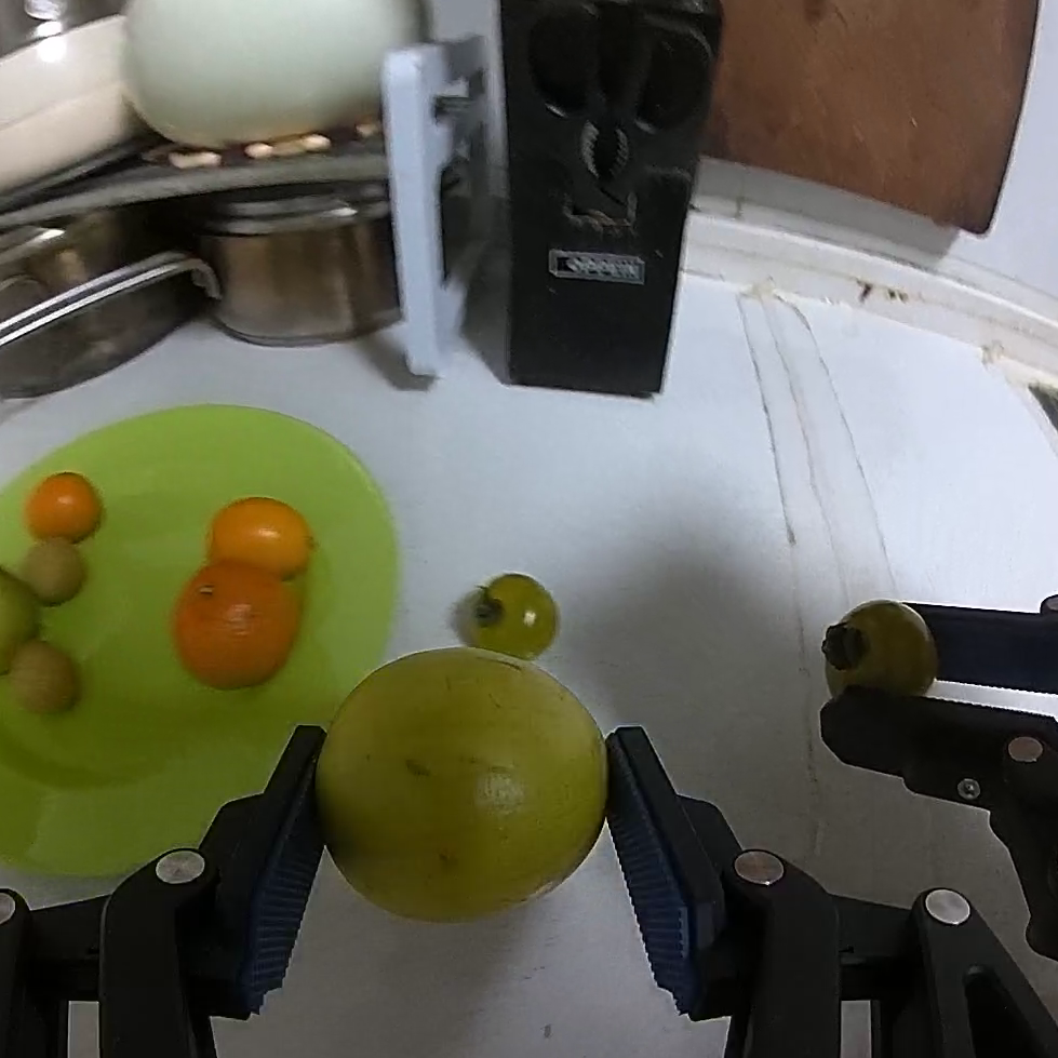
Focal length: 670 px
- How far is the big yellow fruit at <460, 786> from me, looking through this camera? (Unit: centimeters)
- 9.2 centimeters
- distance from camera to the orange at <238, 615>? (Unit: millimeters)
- 196 millimeters
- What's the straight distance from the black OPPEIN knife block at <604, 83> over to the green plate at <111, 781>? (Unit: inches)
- 12.0 inches
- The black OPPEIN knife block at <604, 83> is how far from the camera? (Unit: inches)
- 7.9 inches
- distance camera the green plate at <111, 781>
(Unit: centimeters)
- 18.7 centimeters
